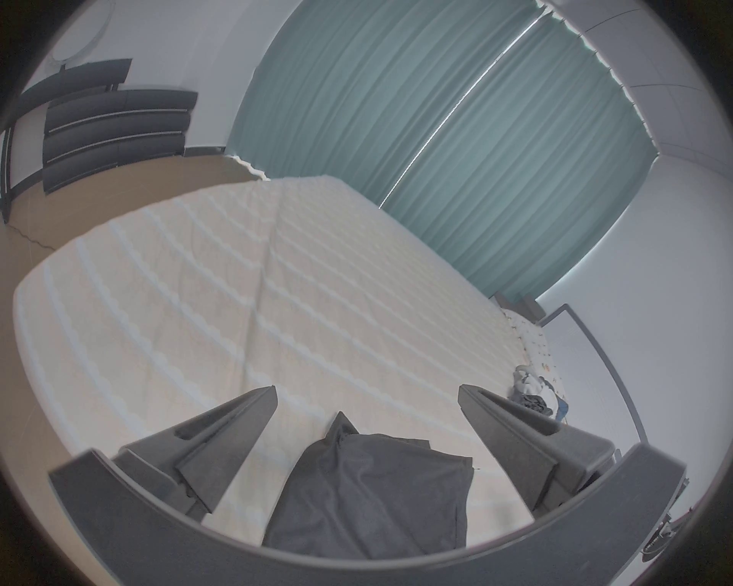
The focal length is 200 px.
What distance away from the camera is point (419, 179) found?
4.503 ft

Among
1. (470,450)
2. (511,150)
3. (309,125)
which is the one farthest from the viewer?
(309,125)

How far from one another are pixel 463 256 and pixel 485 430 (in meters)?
1.786

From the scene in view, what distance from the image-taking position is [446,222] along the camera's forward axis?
1501mm

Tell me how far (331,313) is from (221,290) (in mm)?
226

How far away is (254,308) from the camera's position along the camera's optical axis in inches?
12.80

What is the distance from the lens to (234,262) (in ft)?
1.197

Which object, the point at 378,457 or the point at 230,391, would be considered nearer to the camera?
the point at 230,391

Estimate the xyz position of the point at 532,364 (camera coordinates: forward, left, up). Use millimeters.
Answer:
(925, -1003, -426)

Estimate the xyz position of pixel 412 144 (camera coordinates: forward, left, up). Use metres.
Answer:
(1.240, -0.357, 1.109)

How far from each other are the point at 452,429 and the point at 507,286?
1.814m

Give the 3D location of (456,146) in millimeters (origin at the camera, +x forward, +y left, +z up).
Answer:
(1175, -675, 1083)

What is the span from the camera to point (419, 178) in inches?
53.78

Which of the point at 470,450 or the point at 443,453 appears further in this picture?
the point at 470,450

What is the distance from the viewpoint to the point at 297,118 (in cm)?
123.8

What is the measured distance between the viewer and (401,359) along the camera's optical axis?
450 millimetres

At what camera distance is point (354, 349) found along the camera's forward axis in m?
0.395

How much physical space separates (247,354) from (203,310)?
10.4 cm

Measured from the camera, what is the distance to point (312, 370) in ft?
1.032

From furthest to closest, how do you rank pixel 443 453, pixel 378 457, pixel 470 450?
1. pixel 470 450
2. pixel 443 453
3. pixel 378 457

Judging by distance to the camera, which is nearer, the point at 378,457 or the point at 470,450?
the point at 378,457

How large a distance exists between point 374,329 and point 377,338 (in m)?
0.026

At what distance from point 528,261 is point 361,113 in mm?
1889
